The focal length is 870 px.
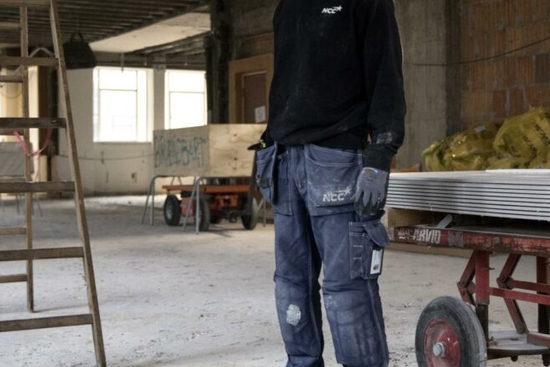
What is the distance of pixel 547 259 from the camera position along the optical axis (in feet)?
10.8

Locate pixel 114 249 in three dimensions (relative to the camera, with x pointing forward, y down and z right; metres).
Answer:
(8.51, 0.62, -1.51)

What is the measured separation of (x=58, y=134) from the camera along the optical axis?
19.0 meters

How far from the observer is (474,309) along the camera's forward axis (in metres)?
3.22

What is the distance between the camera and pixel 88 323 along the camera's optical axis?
12.2 feet

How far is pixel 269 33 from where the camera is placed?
40.6 feet

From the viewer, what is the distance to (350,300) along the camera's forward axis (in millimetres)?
2838

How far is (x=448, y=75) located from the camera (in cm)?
903

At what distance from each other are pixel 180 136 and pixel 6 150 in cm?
379

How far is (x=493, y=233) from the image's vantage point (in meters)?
2.91

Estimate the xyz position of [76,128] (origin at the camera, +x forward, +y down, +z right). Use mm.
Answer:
(20382, -1265, -4478)

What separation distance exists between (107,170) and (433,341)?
60.9 ft

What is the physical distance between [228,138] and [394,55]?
23.0ft

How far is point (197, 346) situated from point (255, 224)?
258 inches

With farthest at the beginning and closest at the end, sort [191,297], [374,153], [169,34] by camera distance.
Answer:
[169,34] → [191,297] → [374,153]

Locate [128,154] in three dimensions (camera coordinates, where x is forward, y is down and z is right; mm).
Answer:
(21298, -706, -3486)

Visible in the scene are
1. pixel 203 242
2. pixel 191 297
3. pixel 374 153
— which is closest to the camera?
pixel 374 153

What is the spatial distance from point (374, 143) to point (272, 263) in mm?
4417

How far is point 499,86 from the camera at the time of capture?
8.57 m

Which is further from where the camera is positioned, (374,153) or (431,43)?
(431,43)

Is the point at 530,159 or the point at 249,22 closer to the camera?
the point at 530,159

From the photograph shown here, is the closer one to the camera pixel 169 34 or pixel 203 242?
pixel 203 242

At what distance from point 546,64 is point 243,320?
15.2 ft
